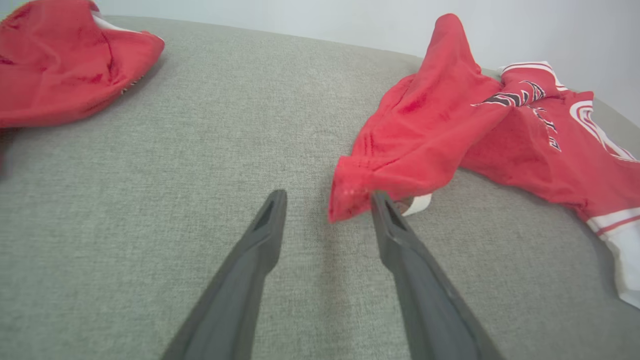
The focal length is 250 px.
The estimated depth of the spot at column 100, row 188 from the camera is 5.4in.
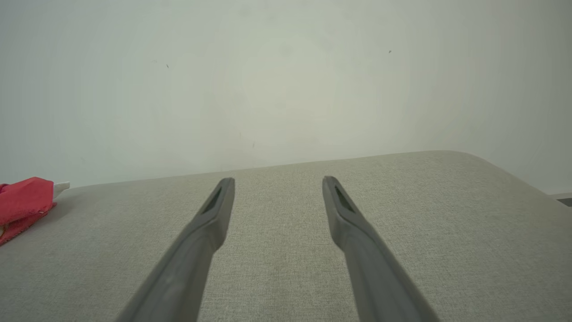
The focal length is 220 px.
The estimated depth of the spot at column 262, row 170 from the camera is 18.7in.
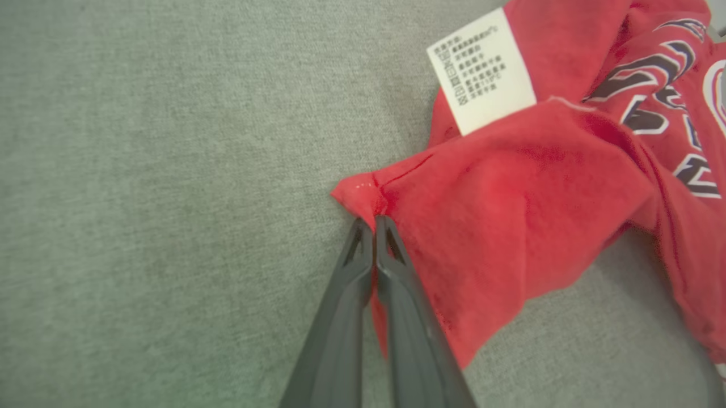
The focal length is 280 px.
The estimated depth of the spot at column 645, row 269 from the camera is 6.1in.
